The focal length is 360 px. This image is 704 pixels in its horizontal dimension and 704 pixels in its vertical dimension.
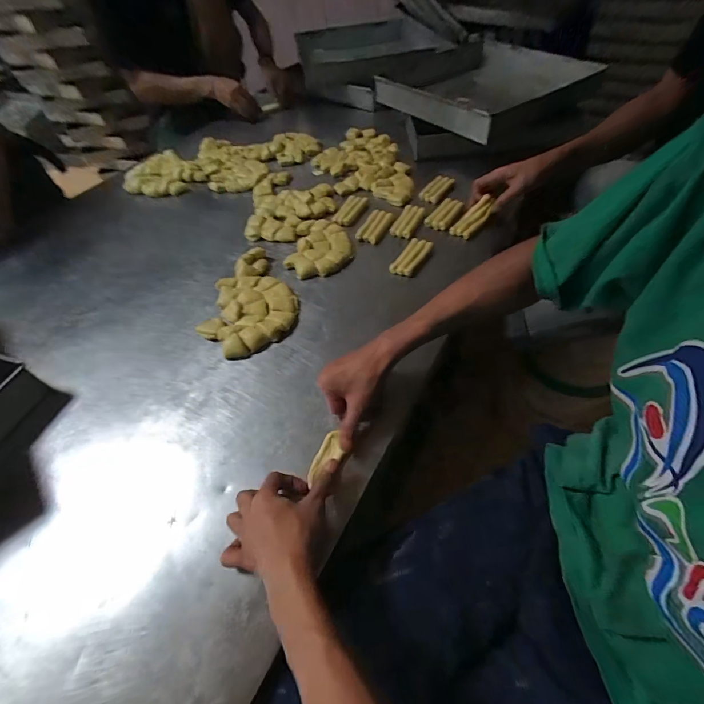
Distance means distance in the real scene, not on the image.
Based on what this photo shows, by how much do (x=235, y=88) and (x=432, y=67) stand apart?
59.7 centimetres

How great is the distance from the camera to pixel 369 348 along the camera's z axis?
17.39 inches

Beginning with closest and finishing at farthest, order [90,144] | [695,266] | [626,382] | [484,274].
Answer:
[695,266] < [626,382] < [484,274] < [90,144]

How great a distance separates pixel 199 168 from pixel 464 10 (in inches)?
57.14

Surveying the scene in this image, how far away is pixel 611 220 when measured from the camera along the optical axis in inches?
11.58

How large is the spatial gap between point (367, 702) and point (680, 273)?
34.7cm

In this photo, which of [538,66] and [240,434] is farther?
[538,66]

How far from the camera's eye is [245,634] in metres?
0.336

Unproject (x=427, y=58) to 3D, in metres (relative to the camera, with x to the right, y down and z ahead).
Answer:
(0.222, -0.864, 1.053)

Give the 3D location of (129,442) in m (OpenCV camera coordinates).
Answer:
(-0.290, 0.117, 0.466)

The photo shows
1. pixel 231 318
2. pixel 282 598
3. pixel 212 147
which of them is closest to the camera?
pixel 282 598

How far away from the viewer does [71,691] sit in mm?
316

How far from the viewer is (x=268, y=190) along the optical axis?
84.0 centimetres

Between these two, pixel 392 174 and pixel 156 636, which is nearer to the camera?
pixel 156 636

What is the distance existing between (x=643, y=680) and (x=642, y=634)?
0.112 ft

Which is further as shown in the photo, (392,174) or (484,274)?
(392,174)

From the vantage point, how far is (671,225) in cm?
26.4

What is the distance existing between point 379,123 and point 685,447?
1.197 meters

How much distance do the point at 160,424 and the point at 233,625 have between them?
0.258 meters

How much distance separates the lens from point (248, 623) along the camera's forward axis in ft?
1.117

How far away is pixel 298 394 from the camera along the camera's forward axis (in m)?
0.500

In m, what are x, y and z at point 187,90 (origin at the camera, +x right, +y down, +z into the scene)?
(-0.496, -0.786, 1.078)

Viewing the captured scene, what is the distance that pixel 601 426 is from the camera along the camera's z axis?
40.0 centimetres
